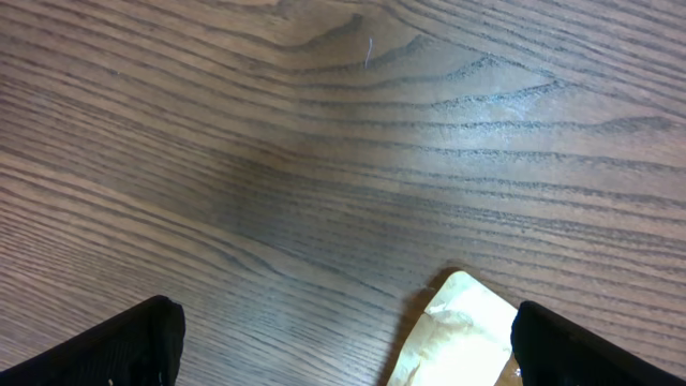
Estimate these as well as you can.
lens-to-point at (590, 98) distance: 15.6 cm
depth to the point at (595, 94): 15.5 cm
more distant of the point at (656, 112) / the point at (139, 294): the point at (139, 294)
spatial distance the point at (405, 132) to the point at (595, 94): 8.6 cm
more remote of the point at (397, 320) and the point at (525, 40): the point at (397, 320)
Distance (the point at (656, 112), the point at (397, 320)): 15.6 cm
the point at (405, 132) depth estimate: 16.7 cm
